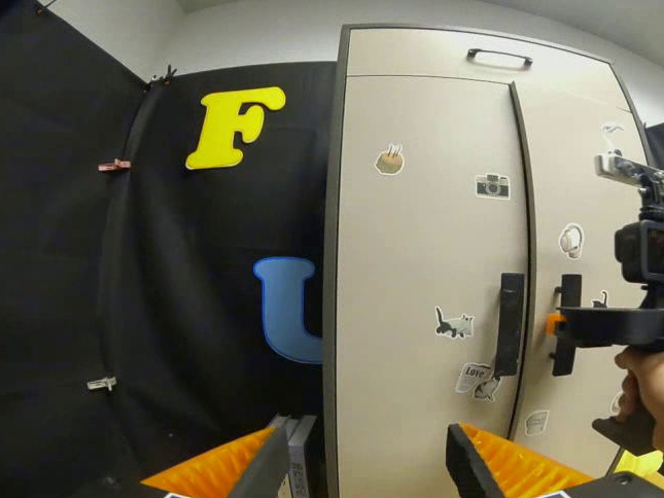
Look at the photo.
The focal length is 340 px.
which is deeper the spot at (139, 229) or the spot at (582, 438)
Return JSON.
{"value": "spot at (139, 229)"}
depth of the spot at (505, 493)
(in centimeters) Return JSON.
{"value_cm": 6.6}
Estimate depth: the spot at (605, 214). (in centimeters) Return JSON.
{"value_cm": 37.4}
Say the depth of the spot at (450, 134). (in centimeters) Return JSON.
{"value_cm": 42.6}
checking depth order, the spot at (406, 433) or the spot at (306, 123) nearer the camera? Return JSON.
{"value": "spot at (406, 433)"}
